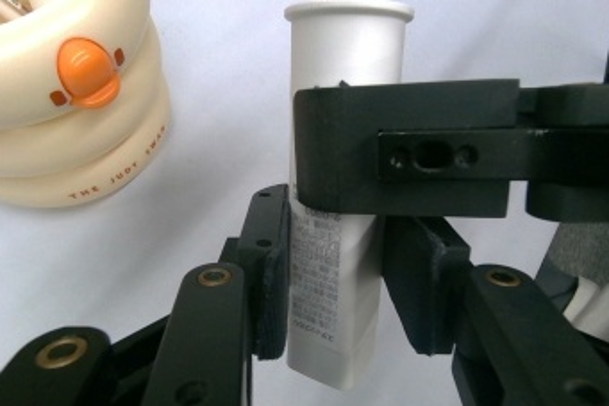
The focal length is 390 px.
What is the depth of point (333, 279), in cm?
9.6
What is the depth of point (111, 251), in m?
0.182
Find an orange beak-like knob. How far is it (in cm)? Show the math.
Location: (90, 76)
Edges: (63, 84), (111, 60)
Size in the image = sqrt((111 - 63)**2 + (84 - 60)**2) = 54 px
True size ~ 1.5 cm
Distance from the camera = focal length * true size / size in the image = 390 * 1.5 / 54 = 10.8 cm
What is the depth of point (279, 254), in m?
0.082
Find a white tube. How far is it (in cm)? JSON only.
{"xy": [347, 33], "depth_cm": 8.2}
